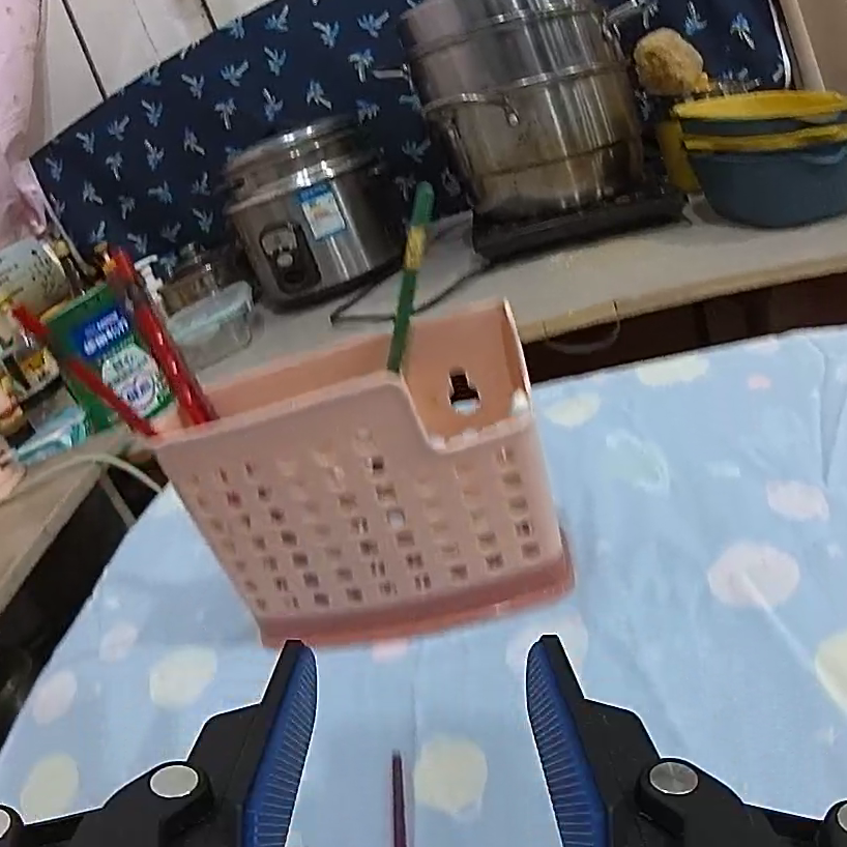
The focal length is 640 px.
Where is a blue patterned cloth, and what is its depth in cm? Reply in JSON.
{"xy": [137, 170], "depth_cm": 106.3}
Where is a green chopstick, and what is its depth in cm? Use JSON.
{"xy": [402, 319], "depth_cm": 30.0}
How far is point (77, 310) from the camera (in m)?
0.672
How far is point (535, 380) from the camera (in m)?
0.675
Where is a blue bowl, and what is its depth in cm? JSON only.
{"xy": [792, 188], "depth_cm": 56.4}
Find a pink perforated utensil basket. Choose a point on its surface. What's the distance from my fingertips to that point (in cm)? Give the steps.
Where the fingertips would meet: at (426, 676), depth ≈ 12.9 cm
Pink perforated utensil basket: at (361, 501), depth ≈ 29.9 cm
Forward = object depth - fingertip depth = 29.9 - 12.9 = 17.0 cm
Right of the fingertips ≈ -2.9 cm
Down from the fingertips ≈ -3.5 cm
Straight-line distance = sqrt(forward^2 + right^2 + down^2) = sqrt(17.0^2 + (-2.9)^2 + (-3.5)^2) = 17.6 cm
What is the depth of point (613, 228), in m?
0.727
